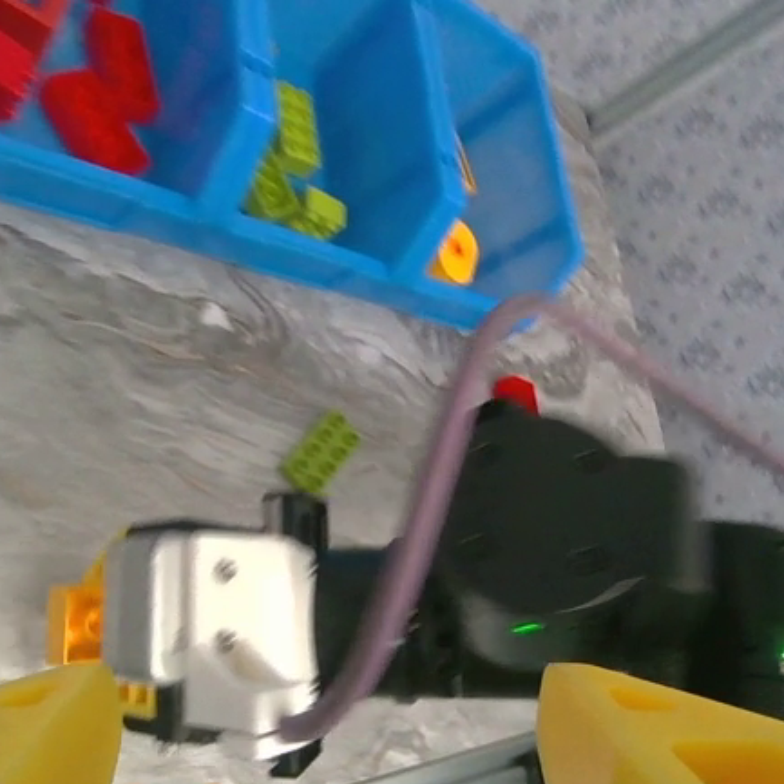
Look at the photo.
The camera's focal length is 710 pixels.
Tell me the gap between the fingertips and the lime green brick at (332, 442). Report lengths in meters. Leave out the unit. 0.386
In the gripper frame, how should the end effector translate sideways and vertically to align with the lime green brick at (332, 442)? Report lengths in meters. 0.004 right and 0.138 down
